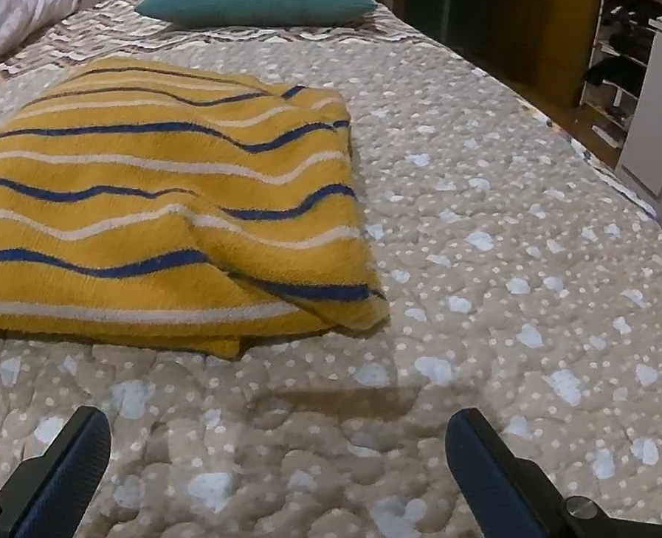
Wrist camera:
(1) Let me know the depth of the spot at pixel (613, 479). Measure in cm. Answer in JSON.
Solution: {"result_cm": 14}
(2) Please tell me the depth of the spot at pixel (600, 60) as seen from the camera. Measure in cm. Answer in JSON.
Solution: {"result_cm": 184}
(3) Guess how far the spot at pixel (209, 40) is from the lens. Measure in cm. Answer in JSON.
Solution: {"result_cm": 61}
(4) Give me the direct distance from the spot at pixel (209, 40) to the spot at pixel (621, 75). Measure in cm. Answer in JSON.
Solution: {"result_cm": 199}
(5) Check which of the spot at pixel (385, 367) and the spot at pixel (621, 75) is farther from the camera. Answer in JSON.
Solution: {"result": "spot at pixel (621, 75)"}
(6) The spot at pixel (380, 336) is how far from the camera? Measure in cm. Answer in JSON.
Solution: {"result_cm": 18}
